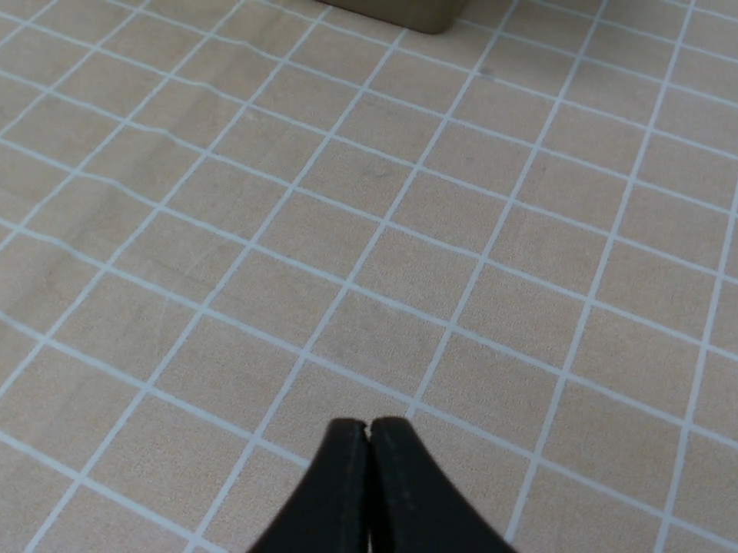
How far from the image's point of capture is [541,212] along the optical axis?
32.8 cm

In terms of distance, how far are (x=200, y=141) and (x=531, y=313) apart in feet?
0.586

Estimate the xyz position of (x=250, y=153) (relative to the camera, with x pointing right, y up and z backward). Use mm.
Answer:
(-58, 60, -340)

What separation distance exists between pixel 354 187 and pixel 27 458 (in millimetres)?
180

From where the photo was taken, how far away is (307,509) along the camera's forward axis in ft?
0.278

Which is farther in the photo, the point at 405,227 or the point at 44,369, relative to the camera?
the point at 405,227

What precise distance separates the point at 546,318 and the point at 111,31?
28.3 centimetres

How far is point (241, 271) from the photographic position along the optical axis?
0.299 meters

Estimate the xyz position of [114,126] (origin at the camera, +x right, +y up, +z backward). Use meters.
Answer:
(-0.127, 0.075, -0.346)

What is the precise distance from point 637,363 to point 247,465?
0.158 meters

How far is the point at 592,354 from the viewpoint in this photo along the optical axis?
28.5 cm

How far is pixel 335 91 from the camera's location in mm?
369

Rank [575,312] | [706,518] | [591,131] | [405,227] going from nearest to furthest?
[706,518] → [575,312] → [405,227] → [591,131]

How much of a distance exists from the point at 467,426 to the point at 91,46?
288 mm

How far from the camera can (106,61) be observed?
0.374 metres

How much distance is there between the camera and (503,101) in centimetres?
37.1

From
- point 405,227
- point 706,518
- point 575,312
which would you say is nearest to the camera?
point 706,518

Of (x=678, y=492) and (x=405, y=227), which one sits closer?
(x=678, y=492)

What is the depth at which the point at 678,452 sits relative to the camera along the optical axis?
263 mm

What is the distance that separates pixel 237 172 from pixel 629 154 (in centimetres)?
19.3

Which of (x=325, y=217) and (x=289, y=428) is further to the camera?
(x=325, y=217)

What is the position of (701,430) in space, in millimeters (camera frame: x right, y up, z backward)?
(126, -58, -269)

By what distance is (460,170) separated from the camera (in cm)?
34.1
